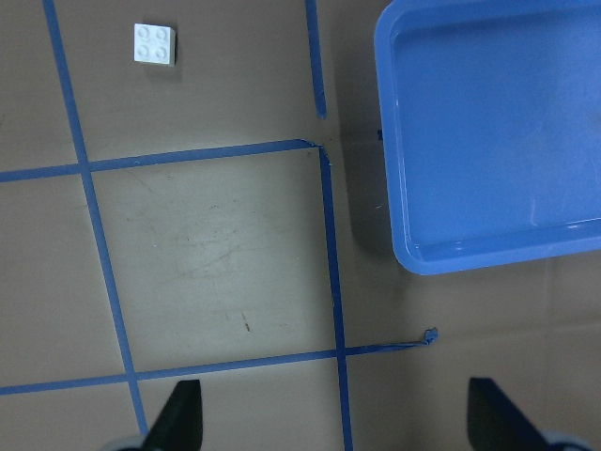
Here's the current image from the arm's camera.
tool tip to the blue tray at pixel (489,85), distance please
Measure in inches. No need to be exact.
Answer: Around 15 inches.
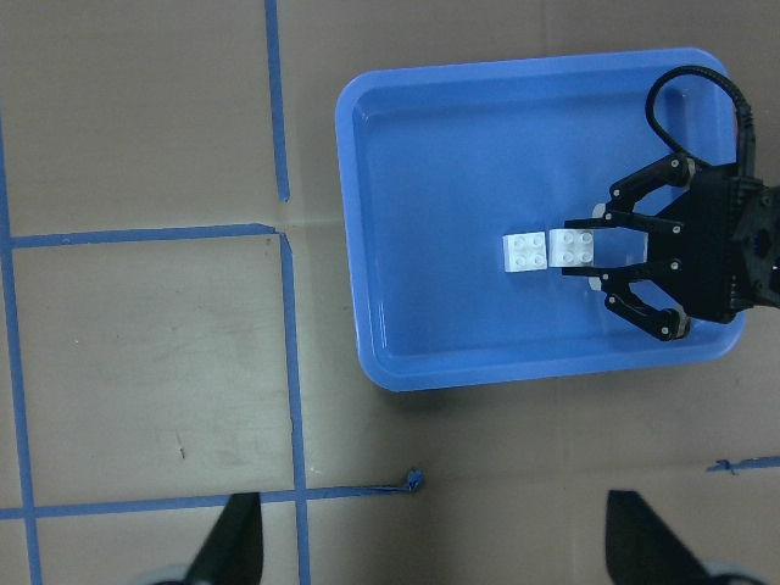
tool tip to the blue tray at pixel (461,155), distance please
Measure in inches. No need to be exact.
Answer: Around 15 inches.
